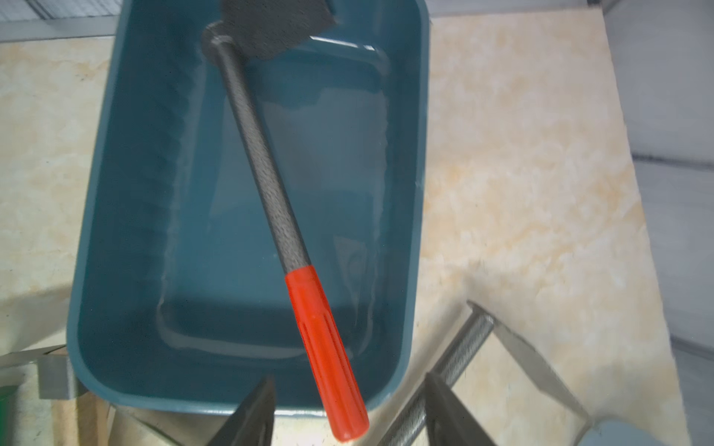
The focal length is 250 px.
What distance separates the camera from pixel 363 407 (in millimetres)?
170

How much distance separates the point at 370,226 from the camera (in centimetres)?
26.8

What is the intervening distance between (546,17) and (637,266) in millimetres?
303

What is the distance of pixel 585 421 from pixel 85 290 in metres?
0.473

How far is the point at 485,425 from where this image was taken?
260mm

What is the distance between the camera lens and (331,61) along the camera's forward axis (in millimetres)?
282

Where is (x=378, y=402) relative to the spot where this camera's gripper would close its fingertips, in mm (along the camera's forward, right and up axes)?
(89, 18, -64)

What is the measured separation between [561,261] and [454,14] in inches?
11.87

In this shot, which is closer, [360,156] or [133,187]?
[133,187]

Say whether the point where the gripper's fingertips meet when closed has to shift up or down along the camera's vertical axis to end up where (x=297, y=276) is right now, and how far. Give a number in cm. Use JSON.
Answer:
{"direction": "up", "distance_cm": 2.2}

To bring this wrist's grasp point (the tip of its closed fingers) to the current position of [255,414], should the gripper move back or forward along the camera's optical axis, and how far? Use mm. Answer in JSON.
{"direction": "back", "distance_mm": 24}

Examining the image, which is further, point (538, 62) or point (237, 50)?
point (538, 62)

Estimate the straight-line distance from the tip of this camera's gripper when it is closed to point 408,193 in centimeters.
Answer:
15.8

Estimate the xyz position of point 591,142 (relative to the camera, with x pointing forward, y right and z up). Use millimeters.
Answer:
(301, 288, 105)

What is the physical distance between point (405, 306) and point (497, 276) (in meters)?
0.143

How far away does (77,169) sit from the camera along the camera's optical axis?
0.837ft

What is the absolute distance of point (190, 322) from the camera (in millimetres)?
242

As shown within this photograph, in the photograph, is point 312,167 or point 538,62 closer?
point 312,167

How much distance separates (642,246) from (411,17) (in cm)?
35.3

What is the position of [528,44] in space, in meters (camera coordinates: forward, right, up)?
(0.309, 0.218, 0.220)

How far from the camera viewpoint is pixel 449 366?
229 millimetres

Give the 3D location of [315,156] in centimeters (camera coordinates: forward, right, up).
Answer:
(27.0, -3.9, 7.9)

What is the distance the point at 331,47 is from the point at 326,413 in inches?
12.86

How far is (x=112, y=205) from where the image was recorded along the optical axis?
0.192 m

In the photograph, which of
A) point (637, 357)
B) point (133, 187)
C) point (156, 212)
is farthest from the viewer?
point (637, 357)

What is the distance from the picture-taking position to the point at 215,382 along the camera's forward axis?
0.197 metres

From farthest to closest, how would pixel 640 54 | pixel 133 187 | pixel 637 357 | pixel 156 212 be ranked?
1. pixel 640 54
2. pixel 637 357
3. pixel 156 212
4. pixel 133 187
